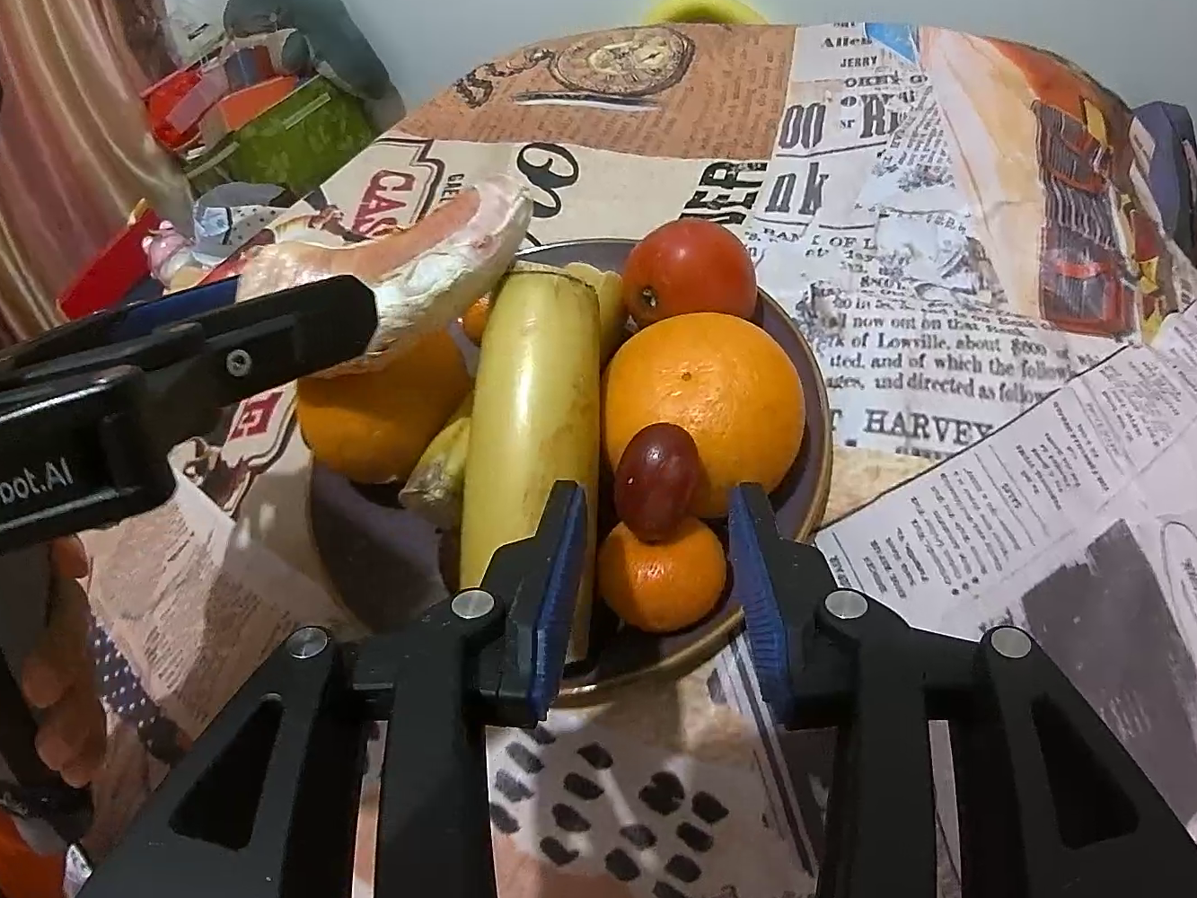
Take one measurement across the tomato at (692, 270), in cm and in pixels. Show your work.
Real size ≈ 4.7 cm
Edge pixels: (621, 277), (753, 265)
Apparent size = √((753 − 621)² + (277 − 265)²) = 133 px
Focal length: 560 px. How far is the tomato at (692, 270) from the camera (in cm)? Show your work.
Depth = focal length × real size / apparent size = 560 × 4.7 / 133 = 19.8 cm
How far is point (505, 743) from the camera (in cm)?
13.0
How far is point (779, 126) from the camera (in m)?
0.36
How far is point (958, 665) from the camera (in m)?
0.07
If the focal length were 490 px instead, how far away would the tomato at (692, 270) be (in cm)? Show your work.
Depth = focal length × real size / apparent size = 490 × 4.7 / 133 = 17.3 cm
